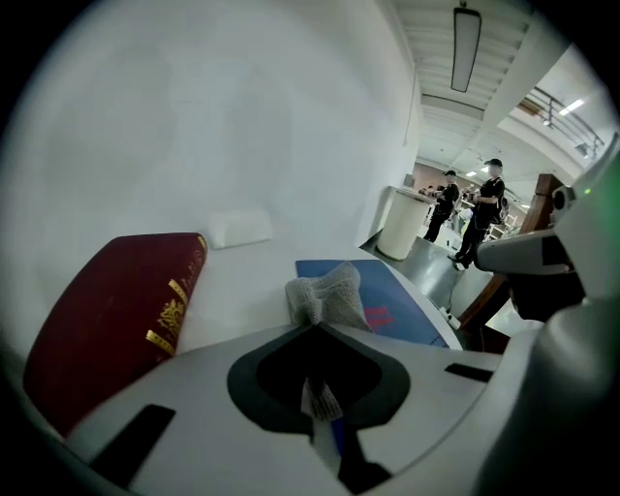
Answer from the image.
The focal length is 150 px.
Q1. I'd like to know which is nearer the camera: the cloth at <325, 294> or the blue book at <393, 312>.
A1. The cloth.

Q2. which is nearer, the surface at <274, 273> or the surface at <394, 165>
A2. The surface at <274, 273>.

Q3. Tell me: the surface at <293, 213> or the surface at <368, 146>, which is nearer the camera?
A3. The surface at <293, 213>.

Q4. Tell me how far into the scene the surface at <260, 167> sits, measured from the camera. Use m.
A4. 0.376 meters.

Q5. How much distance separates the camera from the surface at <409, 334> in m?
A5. 0.136 meters.

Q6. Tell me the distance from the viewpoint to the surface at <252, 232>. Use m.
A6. 0.240 meters.

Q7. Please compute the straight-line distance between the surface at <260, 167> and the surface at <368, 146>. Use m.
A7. 0.804 meters.

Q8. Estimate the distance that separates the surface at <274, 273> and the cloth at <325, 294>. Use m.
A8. 0.090 meters.

